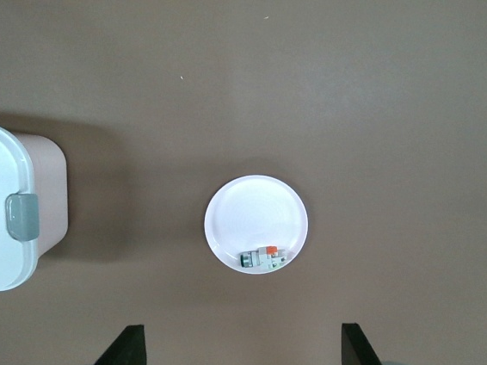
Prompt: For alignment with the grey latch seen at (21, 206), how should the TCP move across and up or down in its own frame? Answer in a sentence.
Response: The gripper should go 312 mm left and 30 mm up.

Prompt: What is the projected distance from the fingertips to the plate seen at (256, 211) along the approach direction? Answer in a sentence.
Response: That'd be 446 mm.

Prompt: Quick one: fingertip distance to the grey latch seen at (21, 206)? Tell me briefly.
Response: About 422 mm.

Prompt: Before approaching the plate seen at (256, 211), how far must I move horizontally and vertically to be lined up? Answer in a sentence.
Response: It needs 0 mm right and 2 mm up.

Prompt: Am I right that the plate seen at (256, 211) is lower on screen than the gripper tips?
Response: No.

